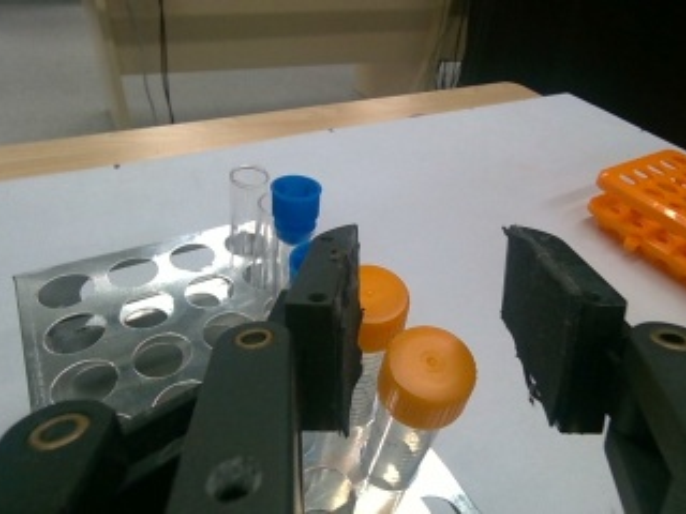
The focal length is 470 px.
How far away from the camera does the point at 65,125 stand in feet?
6.106

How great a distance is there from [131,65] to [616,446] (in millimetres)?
1624

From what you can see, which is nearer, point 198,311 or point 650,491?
point 650,491

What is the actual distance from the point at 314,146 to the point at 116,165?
6.63 inches

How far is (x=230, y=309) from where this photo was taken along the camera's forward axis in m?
0.184

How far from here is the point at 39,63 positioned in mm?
2322

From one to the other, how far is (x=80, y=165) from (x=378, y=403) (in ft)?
1.369

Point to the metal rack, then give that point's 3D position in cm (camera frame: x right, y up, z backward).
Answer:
(93,322), at (-8.9, -2.3, -17.4)

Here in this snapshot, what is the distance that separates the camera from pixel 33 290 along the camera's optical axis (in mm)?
185

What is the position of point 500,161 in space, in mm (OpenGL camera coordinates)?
(162, 98, -464)

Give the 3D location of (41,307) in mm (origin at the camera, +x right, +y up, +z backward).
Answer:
(-109, -18, -178)

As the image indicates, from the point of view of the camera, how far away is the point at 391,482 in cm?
11.0

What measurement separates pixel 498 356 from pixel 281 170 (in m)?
0.244

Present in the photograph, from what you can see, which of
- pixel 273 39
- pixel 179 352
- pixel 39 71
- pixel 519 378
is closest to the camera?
pixel 179 352

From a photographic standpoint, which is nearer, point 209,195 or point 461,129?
point 209,195

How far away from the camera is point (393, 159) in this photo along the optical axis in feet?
1.460

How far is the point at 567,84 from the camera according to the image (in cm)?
133.3

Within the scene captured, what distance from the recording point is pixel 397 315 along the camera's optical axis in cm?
10.1
